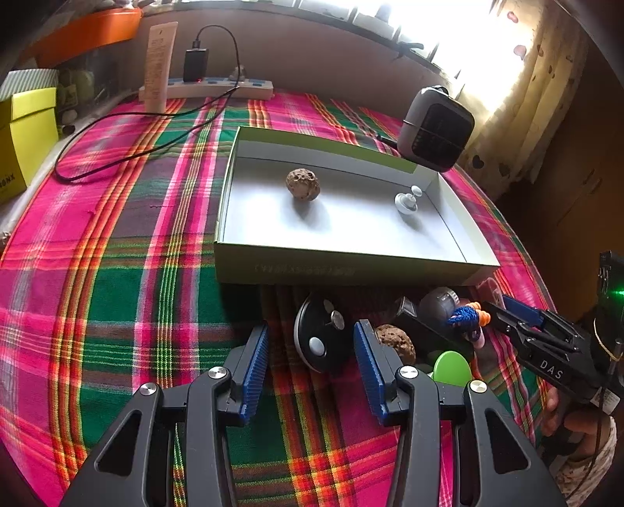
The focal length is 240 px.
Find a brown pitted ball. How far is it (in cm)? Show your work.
Position in the image: (303, 184)
Edge pixels: (290, 192), (316, 177)
Apparent size = √((316 - 290)² + (192 - 177)²) = 30 px
Real size ≈ 2.3 cm
Distance from the camera = focal length · real size / apparent size = 240 · 2.3 / 30 = 18.4 cm
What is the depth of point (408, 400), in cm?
6.6
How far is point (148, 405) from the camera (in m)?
0.05
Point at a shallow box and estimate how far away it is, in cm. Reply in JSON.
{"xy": [343, 269], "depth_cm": 13.8}
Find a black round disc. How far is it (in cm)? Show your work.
Position in the image: (321, 337)
Edge pixels: (323, 296), (323, 372)
Apparent size = 372 - 296 = 76 px
Real size ≈ 3.8 cm
Distance from the camera = focal length · real size / apparent size = 240 · 3.8 / 76 = 12.0 cm
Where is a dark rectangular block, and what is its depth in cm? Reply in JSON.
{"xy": [425, 331], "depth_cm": 12.5}
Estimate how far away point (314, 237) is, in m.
0.18
